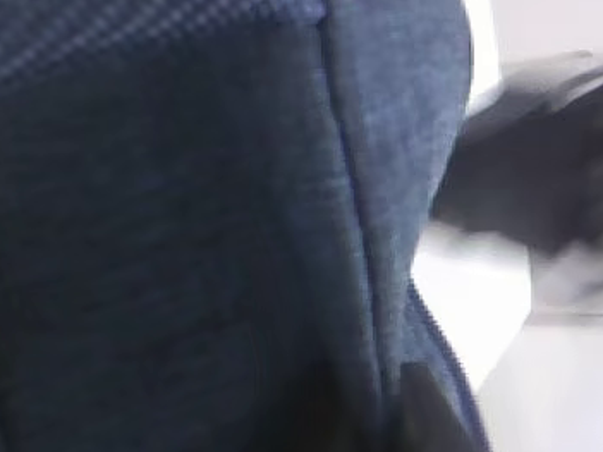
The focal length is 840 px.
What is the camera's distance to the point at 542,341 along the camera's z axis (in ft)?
3.233

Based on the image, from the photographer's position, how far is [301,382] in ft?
0.349

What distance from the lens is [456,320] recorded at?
69.9cm

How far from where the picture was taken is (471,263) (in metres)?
0.730
